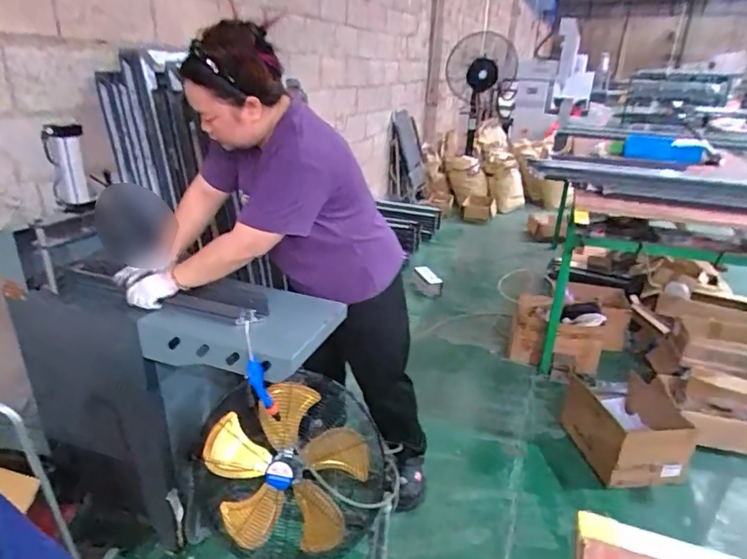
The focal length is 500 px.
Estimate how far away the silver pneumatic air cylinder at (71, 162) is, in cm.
119.2
